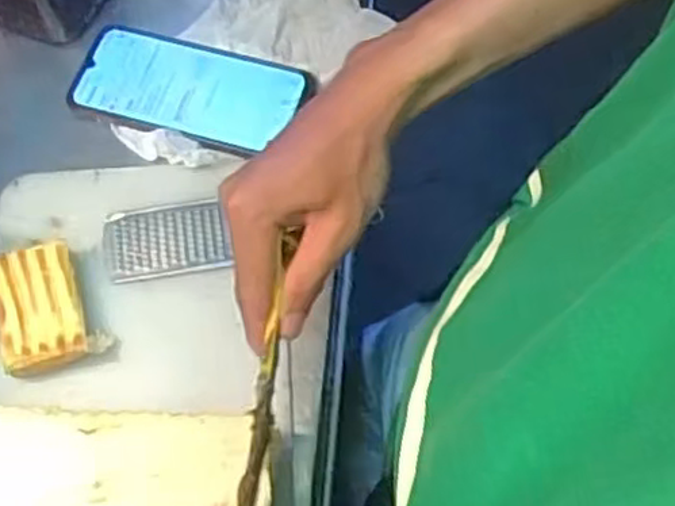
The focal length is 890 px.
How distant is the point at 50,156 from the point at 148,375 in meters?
0.18

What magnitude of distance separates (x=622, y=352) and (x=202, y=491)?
0.961 feet

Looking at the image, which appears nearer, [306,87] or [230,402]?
[230,402]

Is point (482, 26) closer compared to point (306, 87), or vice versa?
point (482, 26)

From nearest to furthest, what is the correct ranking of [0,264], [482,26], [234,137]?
[482,26]
[0,264]
[234,137]

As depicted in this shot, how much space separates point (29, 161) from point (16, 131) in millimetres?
27

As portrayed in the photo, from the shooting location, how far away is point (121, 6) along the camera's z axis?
0.68 meters

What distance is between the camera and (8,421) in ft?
1.63

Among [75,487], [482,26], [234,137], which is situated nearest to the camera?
[482,26]

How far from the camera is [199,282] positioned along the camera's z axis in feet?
1.91

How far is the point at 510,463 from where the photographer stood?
1.086 ft

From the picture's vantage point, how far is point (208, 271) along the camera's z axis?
1.927 ft

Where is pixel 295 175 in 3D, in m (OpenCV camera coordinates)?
(-0.021, -0.038, 0.433)

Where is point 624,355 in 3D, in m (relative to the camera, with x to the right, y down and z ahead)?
(0.082, 0.029, 0.260)

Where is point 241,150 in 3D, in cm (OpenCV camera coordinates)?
(-6.8, -7.2, 62.5)

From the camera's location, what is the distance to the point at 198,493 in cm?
48.7

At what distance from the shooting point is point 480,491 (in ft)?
1.16

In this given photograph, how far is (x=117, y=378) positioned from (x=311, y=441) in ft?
0.42

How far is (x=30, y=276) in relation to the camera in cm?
55.1

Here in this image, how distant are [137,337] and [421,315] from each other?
24.9 centimetres

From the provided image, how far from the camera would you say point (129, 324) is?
22.52 inches

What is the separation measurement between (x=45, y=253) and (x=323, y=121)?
0.729ft

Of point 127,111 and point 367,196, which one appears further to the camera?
point 127,111
